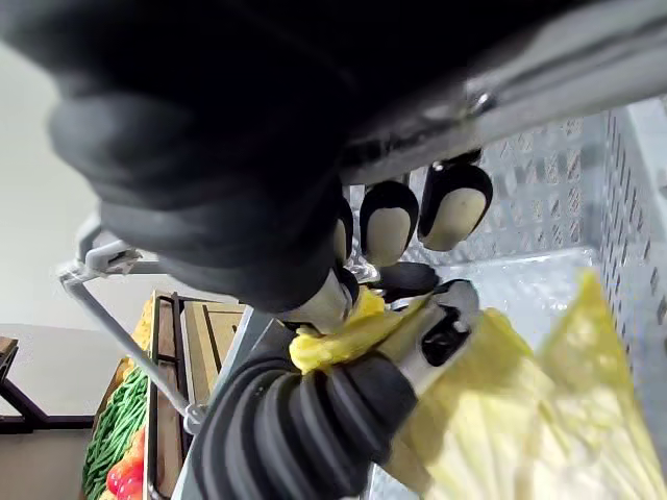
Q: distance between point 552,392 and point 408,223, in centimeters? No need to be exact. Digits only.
12
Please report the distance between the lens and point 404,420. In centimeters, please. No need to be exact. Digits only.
12
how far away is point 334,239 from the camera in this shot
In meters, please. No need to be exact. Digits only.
0.09
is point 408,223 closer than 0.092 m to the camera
no
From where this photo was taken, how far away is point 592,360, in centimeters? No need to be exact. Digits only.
16
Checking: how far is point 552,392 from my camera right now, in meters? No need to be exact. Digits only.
0.16
